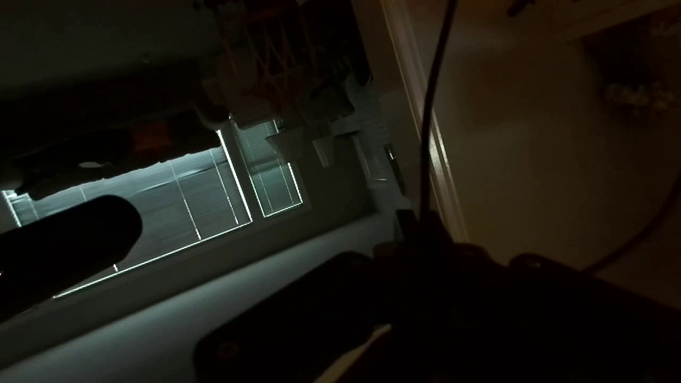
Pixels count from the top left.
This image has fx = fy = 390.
1. Quick one: pixel 599,119 nearer the lens than pixel 236,237? (Y/N)
Y
2. Hey, which is nearer the camera, pixel 150,312 or pixel 534,231?
pixel 534,231
3. Report the depth value at pixel 632,205. Use metres.
2.51 m
4. What's the range from the camera to pixel 656,63? Use metres.
2.04 m
5. Judging from the image, how far is pixel 534,231 from pixel 150,312? Use metres.
3.74 m
6. what depth is pixel 541,72 at
Use metres.
2.08 m
7. distance from pixel 541,72 to pixel 236,237? Use metres.
3.68 m
